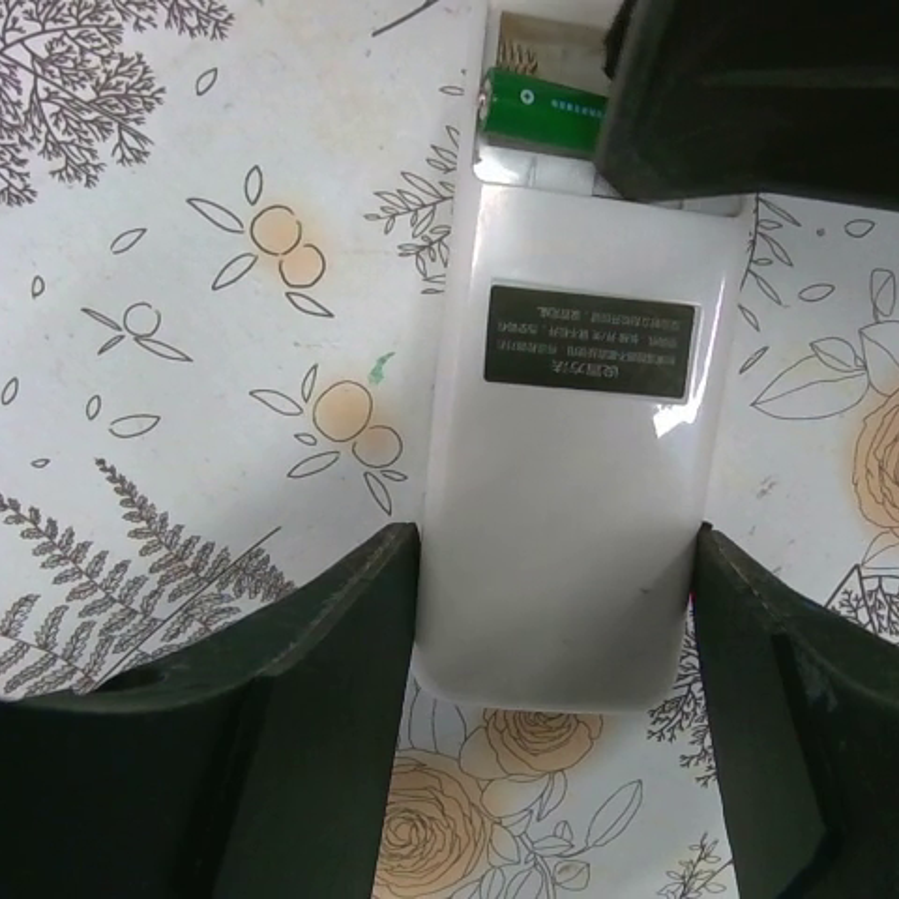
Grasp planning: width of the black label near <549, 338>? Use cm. About 1.6 cm
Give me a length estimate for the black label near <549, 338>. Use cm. About 3.6 cm
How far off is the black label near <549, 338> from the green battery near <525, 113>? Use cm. About 3.7 cm
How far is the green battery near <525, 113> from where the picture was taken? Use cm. About 12.1 cm
